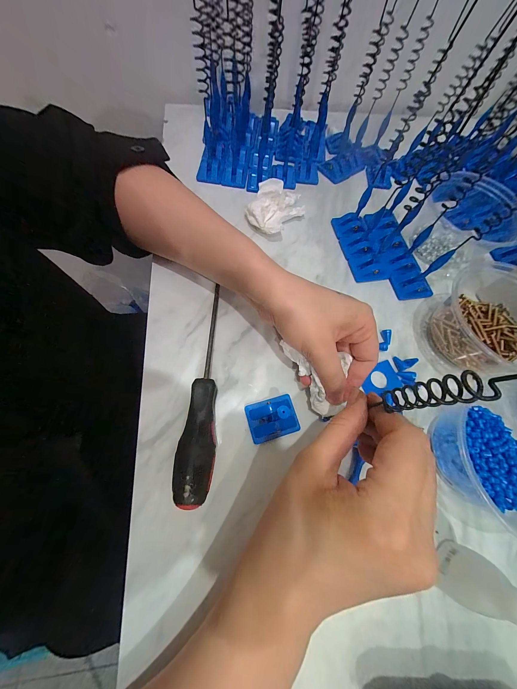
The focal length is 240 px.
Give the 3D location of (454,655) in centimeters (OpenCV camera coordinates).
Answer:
(13.9, 22.0, 16.6)

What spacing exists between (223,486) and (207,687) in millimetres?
96

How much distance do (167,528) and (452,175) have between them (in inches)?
18.18

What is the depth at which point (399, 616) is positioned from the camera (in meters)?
0.173

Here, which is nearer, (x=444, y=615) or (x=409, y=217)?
(x=444, y=615)

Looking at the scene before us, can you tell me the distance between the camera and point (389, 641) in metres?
0.166

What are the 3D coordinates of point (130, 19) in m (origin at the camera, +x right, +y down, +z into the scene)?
(-0.162, -0.411, 0.297)

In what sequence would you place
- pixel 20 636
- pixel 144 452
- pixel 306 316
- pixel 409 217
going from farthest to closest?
pixel 20 636 → pixel 409 217 → pixel 144 452 → pixel 306 316

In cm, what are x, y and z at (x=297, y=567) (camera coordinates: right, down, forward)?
(1.9, 10.7, 11.2)

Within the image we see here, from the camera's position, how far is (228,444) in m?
0.211

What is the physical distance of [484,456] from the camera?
20.5cm

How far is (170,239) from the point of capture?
224 mm

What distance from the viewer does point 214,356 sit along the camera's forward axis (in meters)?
0.234

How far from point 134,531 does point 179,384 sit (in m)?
0.115

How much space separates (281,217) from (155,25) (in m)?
0.258

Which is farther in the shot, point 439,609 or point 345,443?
point 439,609

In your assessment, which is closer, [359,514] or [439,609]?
[359,514]

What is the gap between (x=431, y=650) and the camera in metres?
0.166

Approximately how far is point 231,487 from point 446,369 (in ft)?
0.809

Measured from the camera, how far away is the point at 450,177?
0.908 feet

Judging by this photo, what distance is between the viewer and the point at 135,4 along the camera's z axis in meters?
0.275

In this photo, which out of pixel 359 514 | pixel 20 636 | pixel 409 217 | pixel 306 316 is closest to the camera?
pixel 359 514

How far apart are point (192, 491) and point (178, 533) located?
0.046m
